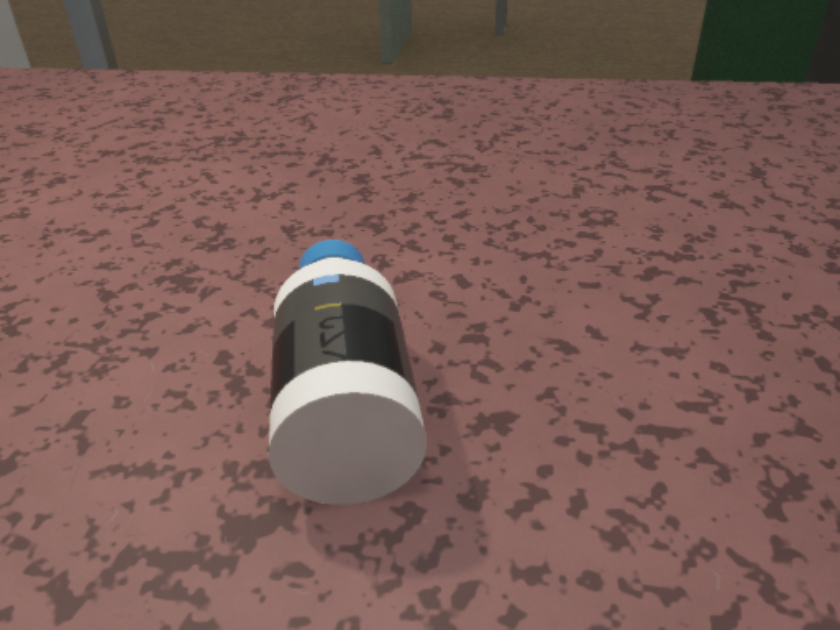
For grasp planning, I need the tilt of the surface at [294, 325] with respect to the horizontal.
roughly 36 deg
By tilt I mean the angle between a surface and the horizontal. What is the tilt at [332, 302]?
roughly 2 deg
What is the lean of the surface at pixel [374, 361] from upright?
roughly 63 deg
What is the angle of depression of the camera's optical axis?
roughly 35 deg
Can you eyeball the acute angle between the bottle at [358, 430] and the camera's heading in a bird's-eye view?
roughly 8 deg
